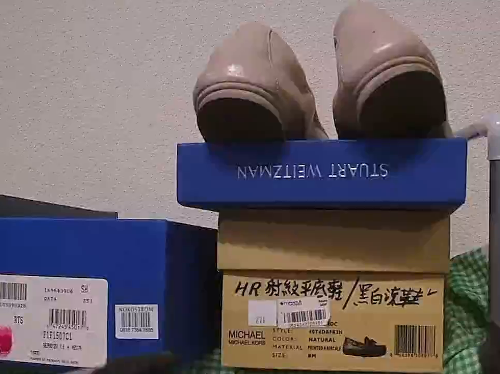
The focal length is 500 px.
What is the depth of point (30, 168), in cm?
65.4
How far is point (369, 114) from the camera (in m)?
0.261
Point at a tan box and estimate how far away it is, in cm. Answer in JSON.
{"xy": [283, 318], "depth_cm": 31.6}
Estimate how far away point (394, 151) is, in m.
0.274
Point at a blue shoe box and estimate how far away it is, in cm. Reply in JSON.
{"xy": [403, 171], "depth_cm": 27.5}
